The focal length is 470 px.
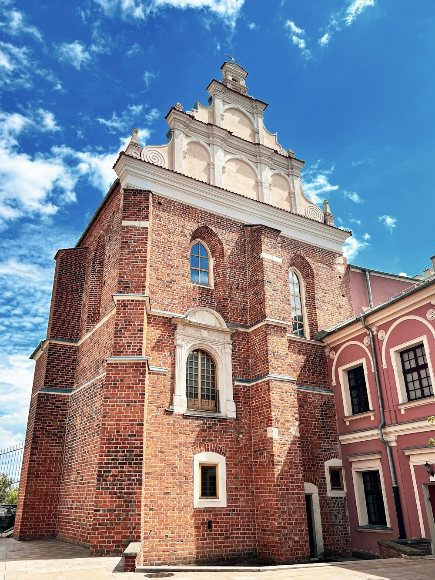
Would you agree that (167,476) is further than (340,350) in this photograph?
No

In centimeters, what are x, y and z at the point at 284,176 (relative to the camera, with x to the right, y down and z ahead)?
(281, -476, 1972)

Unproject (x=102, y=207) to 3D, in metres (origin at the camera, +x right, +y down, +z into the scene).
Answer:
(-4.29, -3.07, 17.53)

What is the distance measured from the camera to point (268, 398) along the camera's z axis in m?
14.1

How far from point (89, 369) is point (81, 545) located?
5.02 m

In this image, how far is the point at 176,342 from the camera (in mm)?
14039

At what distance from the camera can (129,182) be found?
15.0 m

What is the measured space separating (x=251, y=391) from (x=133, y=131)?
942 centimetres

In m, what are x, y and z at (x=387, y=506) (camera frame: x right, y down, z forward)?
(4.93, 6.25, 13.56)

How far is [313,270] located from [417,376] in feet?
20.4

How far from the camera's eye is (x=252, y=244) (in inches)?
656

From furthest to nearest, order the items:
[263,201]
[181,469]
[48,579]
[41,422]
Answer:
[263,201] → [41,422] → [181,469] → [48,579]

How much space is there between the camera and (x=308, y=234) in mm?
18922

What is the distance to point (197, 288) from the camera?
15.3 m

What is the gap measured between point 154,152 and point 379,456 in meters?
12.1

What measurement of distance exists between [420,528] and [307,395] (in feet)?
16.8

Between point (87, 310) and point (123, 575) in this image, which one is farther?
point (87, 310)

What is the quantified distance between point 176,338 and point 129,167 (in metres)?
5.67

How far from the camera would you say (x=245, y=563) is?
12.9 meters

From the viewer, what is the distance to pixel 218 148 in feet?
58.4

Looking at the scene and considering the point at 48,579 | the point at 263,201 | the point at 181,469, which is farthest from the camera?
the point at 263,201

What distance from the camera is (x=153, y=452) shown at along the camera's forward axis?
1239 cm
